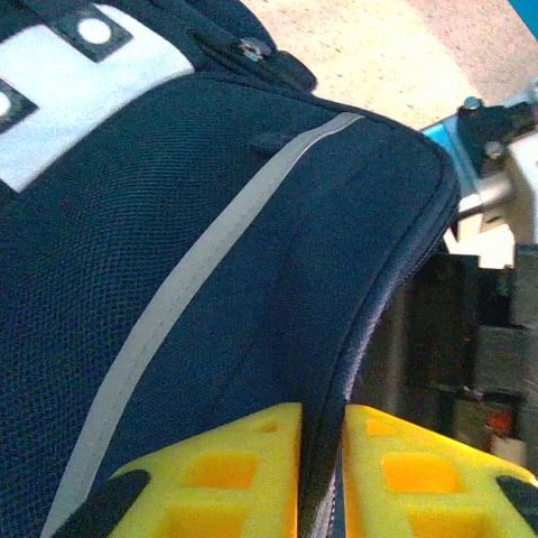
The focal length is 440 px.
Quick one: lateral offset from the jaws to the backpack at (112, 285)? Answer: 0.075 m left
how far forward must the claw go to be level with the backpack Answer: Roughly 0.067 m
